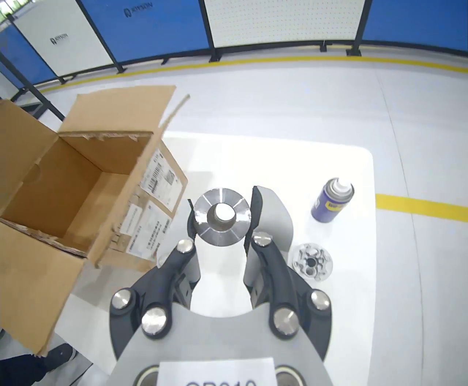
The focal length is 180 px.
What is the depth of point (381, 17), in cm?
134.5
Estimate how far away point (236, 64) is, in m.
1.954
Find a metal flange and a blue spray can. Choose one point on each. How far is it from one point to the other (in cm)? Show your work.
Metal flange: at (312, 261), depth ≈ 26.4 cm
Blue spray can: at (332, 200), depth ≈ 27.1 cm
Gap in the image plane ≈ 9.9 cm
Depth gap = 27.1 - 26.4 = 0.7 cm
Straight-line distance = √(gap in the image plane² + depth gap²) = √(9.9² + 0.7²) = 9.9 cm
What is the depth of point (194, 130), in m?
1.545
